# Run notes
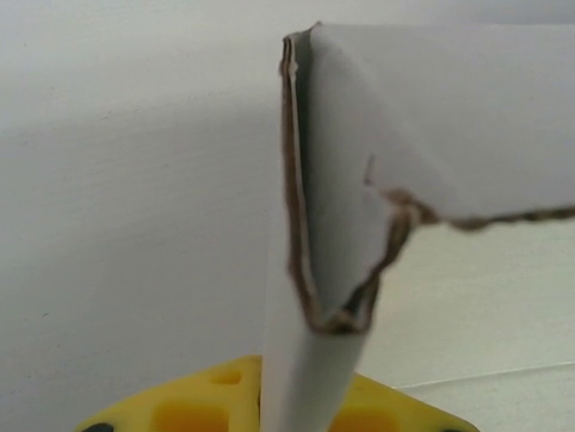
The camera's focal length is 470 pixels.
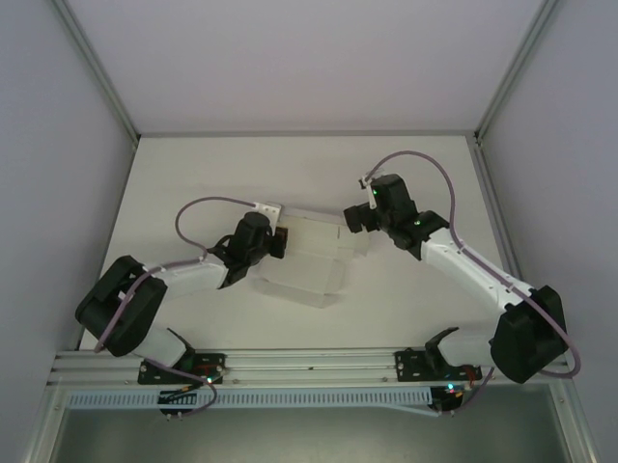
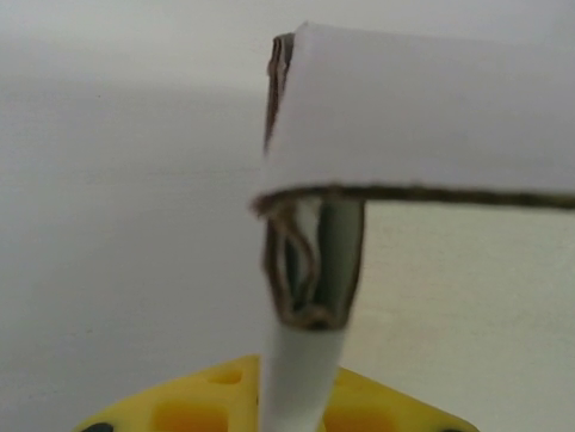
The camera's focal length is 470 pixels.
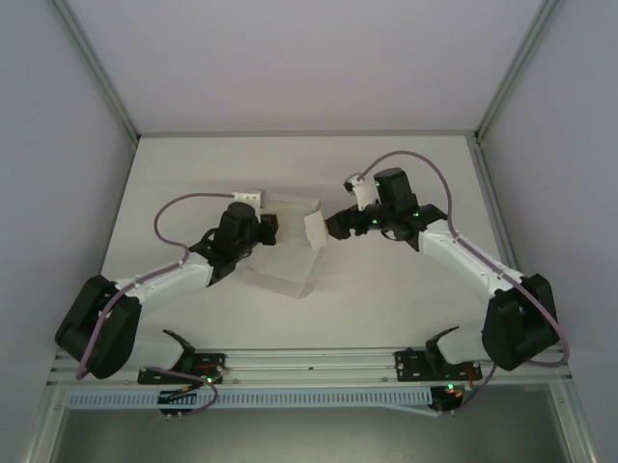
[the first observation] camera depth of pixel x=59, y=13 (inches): 9
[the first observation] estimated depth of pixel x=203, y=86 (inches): 9
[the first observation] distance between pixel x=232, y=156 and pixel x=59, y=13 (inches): 5
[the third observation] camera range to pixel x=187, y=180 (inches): 10
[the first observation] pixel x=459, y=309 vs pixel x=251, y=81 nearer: pixel x=459, y=309
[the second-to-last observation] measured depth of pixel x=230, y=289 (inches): 9
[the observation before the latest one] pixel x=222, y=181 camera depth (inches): 11
